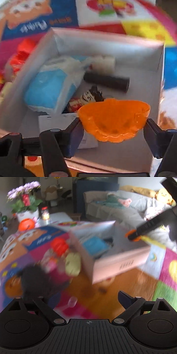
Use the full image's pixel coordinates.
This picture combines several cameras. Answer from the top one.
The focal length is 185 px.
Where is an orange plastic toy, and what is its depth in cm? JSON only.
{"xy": [114, 123], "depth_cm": 12.3}
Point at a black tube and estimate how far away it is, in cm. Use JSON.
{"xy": [107, 82], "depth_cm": 28.9}
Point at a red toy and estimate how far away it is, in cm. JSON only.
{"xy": [21, 53], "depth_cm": 29.4}
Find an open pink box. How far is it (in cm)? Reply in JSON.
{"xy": [156, 57], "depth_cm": 28.8}
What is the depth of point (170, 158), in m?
0.067
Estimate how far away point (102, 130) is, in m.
0.118
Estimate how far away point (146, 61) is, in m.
0.299
